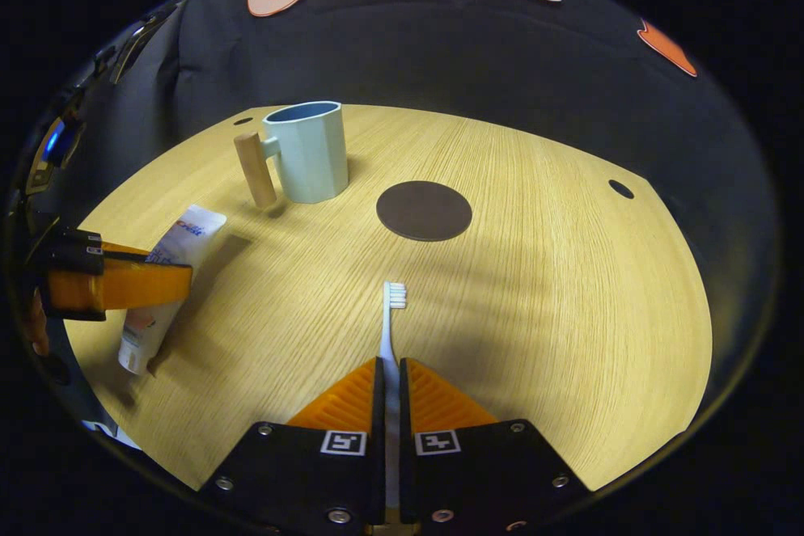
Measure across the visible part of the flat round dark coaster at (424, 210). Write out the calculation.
True size ≈ 9.1 cm
Edges: (376, 211), (471, 211)
Size in pixels = 471 − 376 = 95 px
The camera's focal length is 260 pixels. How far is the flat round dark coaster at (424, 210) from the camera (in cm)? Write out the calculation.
Distance from the camera = focal length × true size ÷ size in pixels = 260 × 9.1 ÷ 95 = 24.9 cm
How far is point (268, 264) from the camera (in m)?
0.195
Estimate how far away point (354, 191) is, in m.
0.260
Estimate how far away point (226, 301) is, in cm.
17.0
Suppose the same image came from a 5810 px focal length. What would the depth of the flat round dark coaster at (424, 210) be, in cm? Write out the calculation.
Distance from the camera = focal length × true size ÷ size in pixels = 5810 × 9.1 ÷ 95 = 556.5 cm
